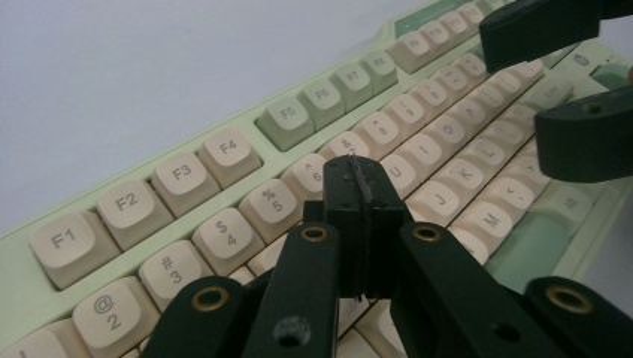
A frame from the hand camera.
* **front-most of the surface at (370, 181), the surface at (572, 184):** the surface at (370, 181)
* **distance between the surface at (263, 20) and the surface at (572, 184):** 0.211 m
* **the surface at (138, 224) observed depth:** 0.101 m
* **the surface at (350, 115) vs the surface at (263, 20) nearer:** the surface at (350, 115)
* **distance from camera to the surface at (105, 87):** 0.180 m
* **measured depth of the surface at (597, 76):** 0.193 m
